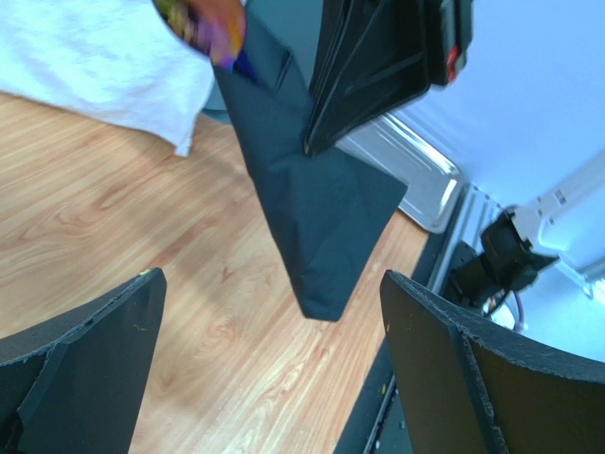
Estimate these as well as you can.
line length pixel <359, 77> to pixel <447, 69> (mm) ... 51
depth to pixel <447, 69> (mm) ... 232
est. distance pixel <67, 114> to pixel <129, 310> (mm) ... 487
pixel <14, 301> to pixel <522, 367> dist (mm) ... 408
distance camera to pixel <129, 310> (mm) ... 110
